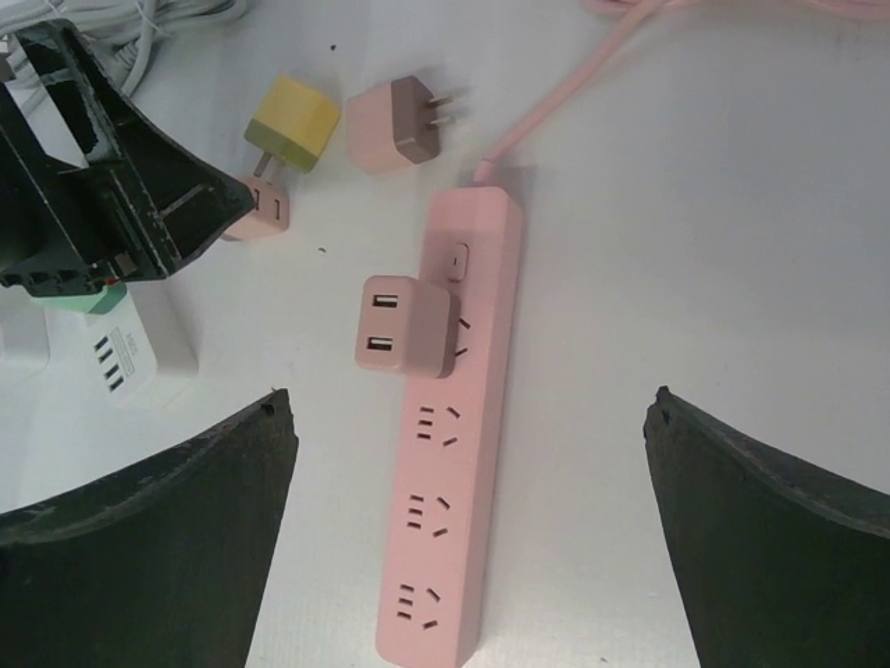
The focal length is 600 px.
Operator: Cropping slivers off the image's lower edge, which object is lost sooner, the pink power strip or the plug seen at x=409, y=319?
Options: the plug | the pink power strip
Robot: the pink power strip
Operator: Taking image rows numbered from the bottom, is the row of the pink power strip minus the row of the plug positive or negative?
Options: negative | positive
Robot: negative
